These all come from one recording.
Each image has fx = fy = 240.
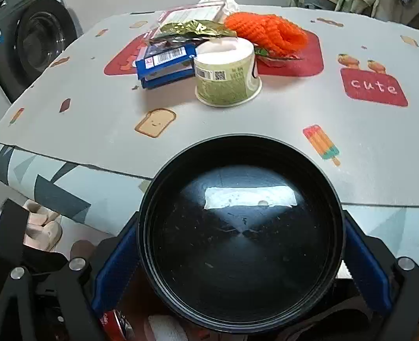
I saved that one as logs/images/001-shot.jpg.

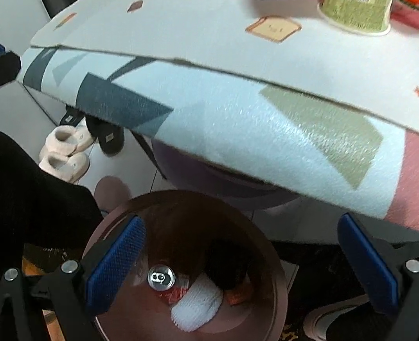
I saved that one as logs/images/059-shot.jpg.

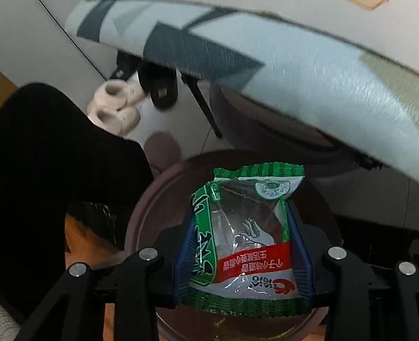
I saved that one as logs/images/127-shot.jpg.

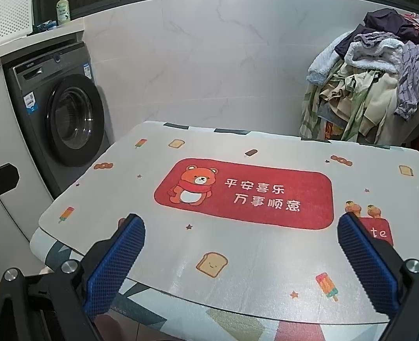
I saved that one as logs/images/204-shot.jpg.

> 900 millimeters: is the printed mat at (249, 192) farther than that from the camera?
no
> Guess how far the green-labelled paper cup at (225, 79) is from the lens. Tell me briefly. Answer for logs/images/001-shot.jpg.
Approximately 246 millimeters.
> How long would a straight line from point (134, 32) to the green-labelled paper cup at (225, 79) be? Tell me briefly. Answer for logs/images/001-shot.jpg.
Somewhere around 388 millimeters.
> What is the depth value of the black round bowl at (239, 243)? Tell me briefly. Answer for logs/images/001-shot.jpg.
112 millimeters or so.
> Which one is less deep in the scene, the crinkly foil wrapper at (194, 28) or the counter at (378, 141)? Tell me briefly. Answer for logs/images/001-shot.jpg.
The counter is closer.
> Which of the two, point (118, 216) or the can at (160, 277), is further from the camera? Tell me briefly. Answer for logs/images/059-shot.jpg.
It's the can at (160, 277).
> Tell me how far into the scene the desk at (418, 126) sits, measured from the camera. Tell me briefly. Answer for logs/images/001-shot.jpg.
It's about 203 millimeters away.
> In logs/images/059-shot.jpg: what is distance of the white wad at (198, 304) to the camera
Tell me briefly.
The white wad at (198, 304) sits about 425 millimeters away.
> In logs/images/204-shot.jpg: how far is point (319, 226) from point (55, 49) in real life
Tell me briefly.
1393 millimeters or so.
